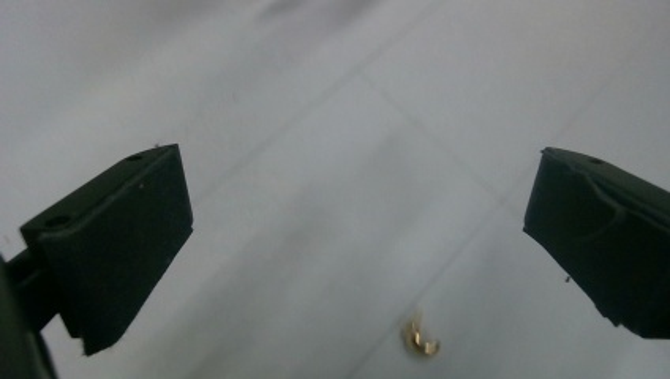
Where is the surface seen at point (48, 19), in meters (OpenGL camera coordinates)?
(-0.139, 0.082, -0.165)

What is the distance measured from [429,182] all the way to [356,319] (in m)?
0.066

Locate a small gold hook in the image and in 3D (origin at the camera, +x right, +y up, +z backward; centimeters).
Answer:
(421, 335), at (3.3, -5.7, -13.3)

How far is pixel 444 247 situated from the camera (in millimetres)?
144

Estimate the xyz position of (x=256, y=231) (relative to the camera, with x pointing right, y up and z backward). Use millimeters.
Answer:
(-32, -17, -142)

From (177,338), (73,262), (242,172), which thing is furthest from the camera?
(242,172)

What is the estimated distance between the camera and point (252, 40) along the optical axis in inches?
6.65

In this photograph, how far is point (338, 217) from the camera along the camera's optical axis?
146 millimetres

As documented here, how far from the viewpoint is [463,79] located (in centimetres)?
16.9

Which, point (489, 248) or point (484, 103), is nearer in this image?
point (489, 248)

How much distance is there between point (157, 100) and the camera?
15.6 cm

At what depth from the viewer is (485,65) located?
17.3 cm

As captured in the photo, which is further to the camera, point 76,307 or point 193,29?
point 193,29

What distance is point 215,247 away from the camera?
0.455ft

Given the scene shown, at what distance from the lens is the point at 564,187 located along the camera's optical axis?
0.074 metres

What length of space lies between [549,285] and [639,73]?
0.126 m

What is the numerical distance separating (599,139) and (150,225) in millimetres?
193

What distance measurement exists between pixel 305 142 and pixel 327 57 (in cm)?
4.7
